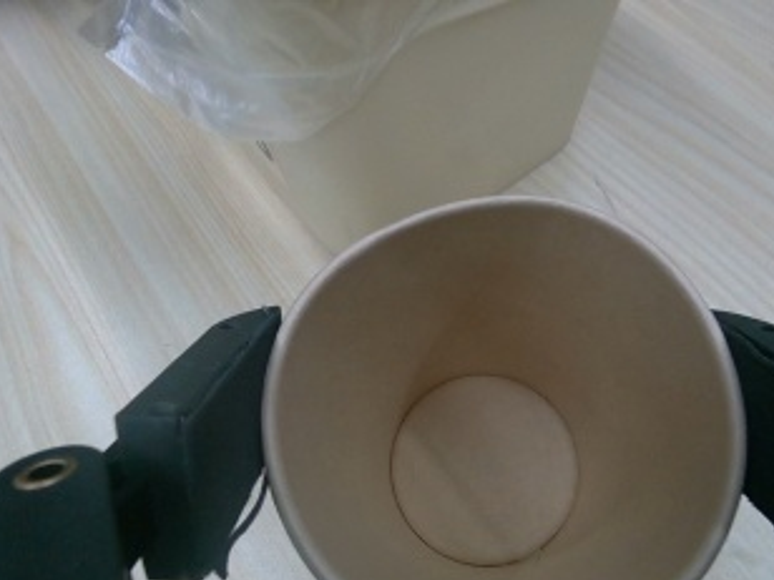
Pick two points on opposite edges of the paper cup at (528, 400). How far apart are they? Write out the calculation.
Physical span ≈ 6.6 cm
Edges: (265, 400), (740, 400)
Apparent span = 740 - 265 = 475 px
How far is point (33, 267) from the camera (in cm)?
23.8
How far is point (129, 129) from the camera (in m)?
0.274
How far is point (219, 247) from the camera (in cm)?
24.2
